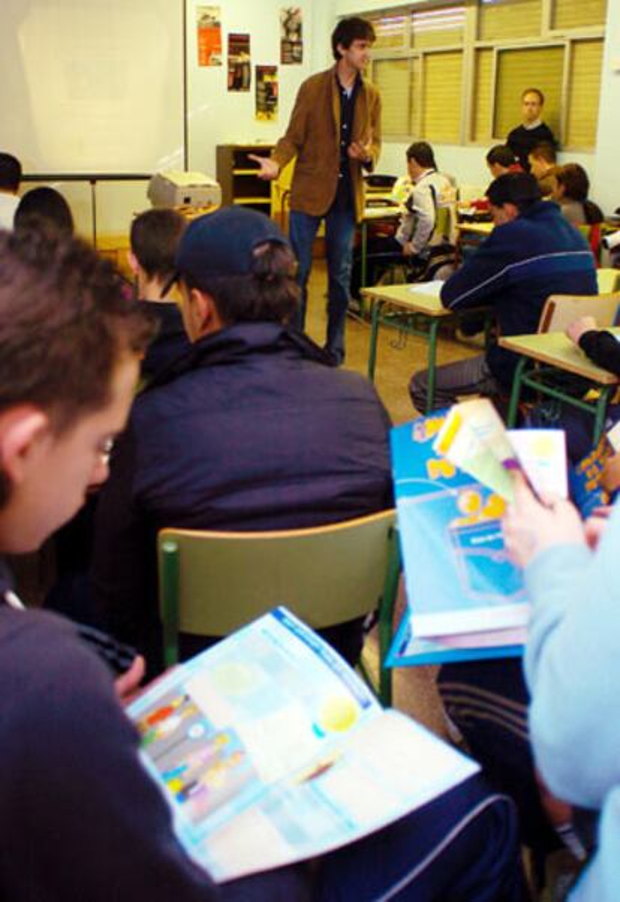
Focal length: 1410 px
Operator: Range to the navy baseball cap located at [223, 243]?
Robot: ~2.71m
